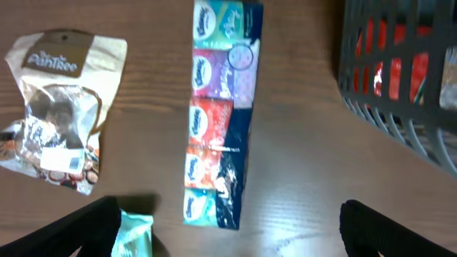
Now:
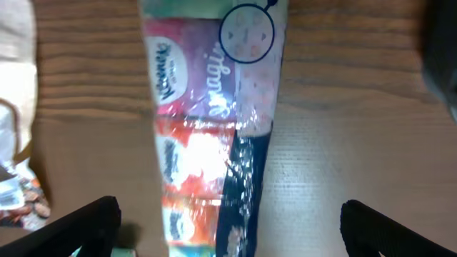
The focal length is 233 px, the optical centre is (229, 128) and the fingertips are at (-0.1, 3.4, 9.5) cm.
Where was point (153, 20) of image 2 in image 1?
[197, 49]
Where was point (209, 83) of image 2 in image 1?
[221, 79]
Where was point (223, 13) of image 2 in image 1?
[230, 48]
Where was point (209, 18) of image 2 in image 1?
[223, 50]
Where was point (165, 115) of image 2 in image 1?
[196, 95]
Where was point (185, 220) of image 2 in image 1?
[199, 164]
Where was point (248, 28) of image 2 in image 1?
[241, 54]
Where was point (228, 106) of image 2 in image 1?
[230, 91]
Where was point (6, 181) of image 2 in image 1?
[78, 149]
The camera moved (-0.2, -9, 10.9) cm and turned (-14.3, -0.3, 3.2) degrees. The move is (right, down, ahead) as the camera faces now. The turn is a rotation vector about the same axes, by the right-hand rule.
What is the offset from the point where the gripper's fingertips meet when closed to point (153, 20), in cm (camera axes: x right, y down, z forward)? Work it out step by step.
Match in image 1: (197, 49)
Lens distortion: small
Without the rotation = (197, 49) rotated by (14.3, 0.3, -3.2) degrees = (188, -21)
Parallax in y = -21 - 20 = -41 px
Pixels from centre = -21 - 128 = -149 px
Depth = (focal length · move down - pixels from centre · move ahead) / parallax = (233 · (-9) - (-149) · 10.9) / (-41) = (-2097 - (-1624.1)) / (-41) = -472.9 / (-41) = 11.5 cm
Right of the camera = (x - centre x) · depth / focal length = (153 - 229) · 11.5 / 233 = -3.8 cm
Down from the camera = (y - centre y) · depth / focal length = (20 - 128) · 11.5 / 233 = -5.3 cm
Offset = (right, down, depth) - fingertips = (-3.8, -5.3, 11.5) - (-0.1, 3.4, 9.5) = (-3.7, -8.7, 2.0) cm
Between the fingers? no
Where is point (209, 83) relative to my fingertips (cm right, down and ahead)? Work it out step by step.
Match in image 1: (221, 79)
Lens distortion: small
Without the rotation = (221, 79) rotated by (14.3, 0.3, -3.2) degrees = (217, 14)
Parallax in y = 14 - 83 = -69 px
Pixels from centre = 14 - 128 = -114 px
Depth = (focal length · move down - pixels from centre · move ahead) / parallax = (233 · (-9) - (-114) · 10.9) / (-69) = (-2097 - (-1242.6)) / (-69) = -854.4 / (-69) = 12.4 cm
Right of the camera = (x - centre x) · depth / focal length = (209 - 229) · 12.4 / 233 = -1.1 cm
Down from the camera = (y - centre y) · depth / focal length = (83 - 128) · 12.4 / 233 = -2.4 cm
Offset = (right, down, depth) - fingertips = (-1.1, -2.4, 12.4) - (-0.1, 3.4, 9.5) = (-1.0, -5.8, 2.9) cm
Between the fingers? no
